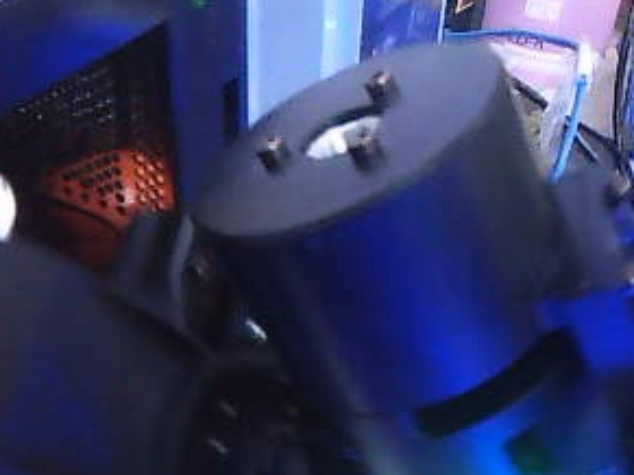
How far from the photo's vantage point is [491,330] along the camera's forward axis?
154 mm

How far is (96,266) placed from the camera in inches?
13.02

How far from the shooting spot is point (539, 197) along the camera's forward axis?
6.21 inches

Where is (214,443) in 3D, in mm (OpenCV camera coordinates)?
(-23, 46, 221)

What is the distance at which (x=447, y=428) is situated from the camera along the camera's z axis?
163 mm

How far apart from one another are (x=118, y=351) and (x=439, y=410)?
0.095 meters

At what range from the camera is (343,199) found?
0.145m

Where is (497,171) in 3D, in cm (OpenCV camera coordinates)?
(2.7, -1.0, 14.9)

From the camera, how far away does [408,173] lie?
142mm

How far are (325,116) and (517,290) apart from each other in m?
0.045

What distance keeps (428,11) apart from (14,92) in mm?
179

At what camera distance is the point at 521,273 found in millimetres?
155

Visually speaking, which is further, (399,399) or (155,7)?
(155,7)

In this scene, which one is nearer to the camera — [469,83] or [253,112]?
[469,83]

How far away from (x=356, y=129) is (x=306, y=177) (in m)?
0.013

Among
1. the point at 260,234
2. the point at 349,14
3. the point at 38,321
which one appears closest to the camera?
the point at 260,234

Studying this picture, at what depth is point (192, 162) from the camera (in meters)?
0.292

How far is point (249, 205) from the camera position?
0.157 metres

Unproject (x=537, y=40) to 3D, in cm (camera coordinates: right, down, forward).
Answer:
(15.4, -13.8, 70.0)

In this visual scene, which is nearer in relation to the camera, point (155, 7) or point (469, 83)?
point (469, 83)

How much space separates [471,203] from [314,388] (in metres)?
0.044

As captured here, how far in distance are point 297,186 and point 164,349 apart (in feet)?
0.328

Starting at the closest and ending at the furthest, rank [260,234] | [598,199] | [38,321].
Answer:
[260,234]
[598,199]
[38,321]
